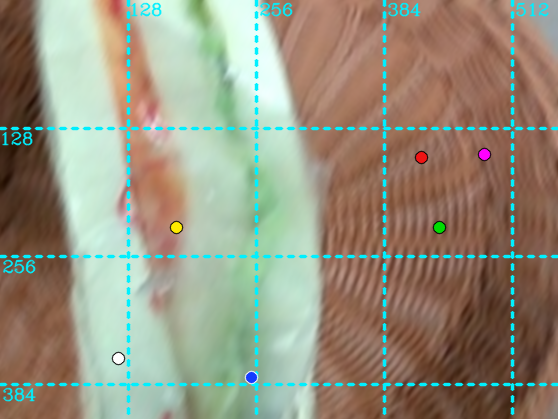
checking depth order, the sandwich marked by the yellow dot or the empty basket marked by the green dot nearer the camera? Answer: The sandwich
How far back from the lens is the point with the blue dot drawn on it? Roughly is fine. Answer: About 5in
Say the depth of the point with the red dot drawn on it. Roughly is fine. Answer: About 14in
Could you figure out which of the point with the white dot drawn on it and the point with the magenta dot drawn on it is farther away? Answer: The point with the magenta dot drawn on it
